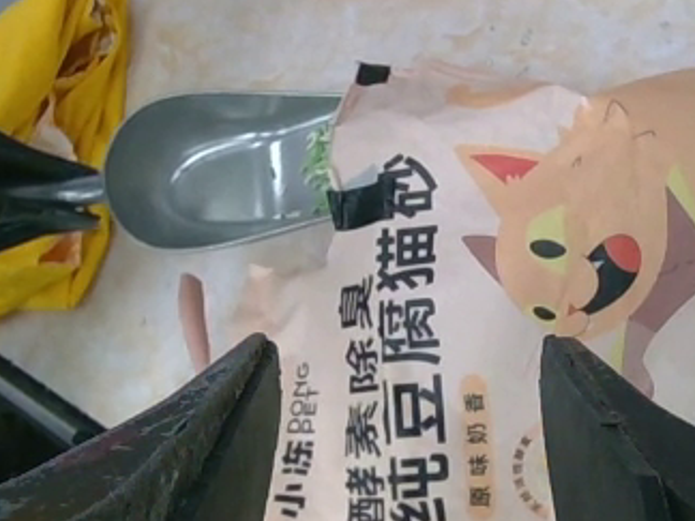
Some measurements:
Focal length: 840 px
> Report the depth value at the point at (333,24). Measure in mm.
around 556 mm
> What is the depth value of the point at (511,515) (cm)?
around 31.5 cm
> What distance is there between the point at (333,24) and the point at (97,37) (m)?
around 0.202 m
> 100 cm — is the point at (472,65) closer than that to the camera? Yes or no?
yes
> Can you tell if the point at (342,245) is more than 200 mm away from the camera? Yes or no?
yes
